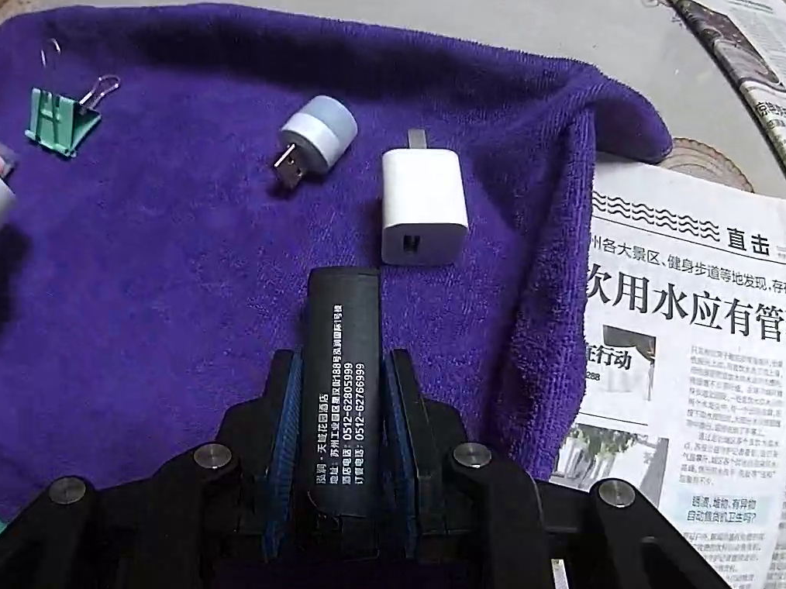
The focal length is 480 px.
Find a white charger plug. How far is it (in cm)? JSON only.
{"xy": [424, 195], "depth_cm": 13.7}
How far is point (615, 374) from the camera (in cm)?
13.4
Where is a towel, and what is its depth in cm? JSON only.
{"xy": [144, 290], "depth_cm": 15.8}
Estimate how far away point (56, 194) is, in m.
0.18
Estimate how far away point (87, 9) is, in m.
0.21
